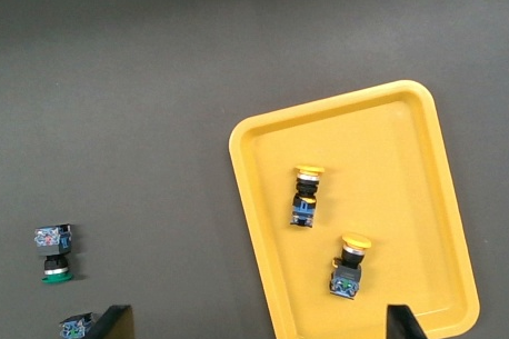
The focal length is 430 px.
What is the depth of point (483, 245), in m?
0.568
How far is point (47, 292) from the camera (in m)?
0.626
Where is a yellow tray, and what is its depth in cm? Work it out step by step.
Pixel: (386, 189)
Endpoints: (253, 248), (456, 201)
Apparent size = √((456 - 253)² + (248 - 201)²) = 208 px
Actual size ≈ 26.6 cm
Distance from the camera = focal length · actual size / apparent size = 430 · 26.6 / 208 = 55.0 cm
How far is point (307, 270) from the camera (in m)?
0.588
